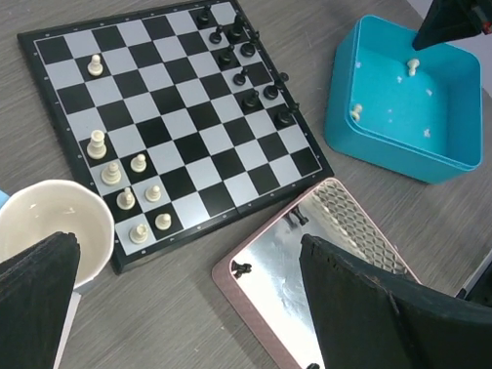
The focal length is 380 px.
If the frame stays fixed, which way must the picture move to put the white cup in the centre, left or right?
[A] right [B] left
A
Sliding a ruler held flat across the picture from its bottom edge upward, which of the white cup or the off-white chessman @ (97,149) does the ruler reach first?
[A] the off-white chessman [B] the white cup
B
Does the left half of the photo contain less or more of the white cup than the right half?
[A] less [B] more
B
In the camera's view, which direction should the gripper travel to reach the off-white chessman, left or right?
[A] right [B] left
B
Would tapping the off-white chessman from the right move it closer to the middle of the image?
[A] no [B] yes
A
